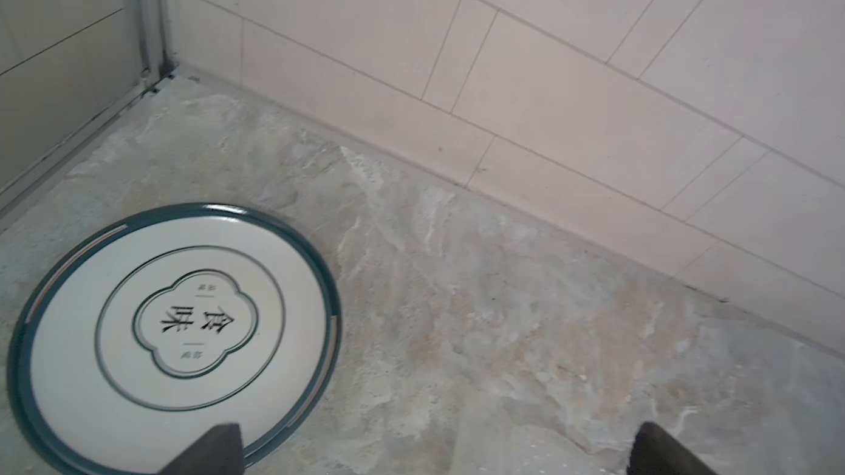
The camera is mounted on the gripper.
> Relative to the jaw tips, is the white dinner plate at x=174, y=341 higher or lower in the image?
higher
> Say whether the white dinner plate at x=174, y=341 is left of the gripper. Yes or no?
yes
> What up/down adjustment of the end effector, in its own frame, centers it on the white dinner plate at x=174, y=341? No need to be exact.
12 centimetres down
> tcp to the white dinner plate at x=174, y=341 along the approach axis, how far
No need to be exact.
14 centimetres
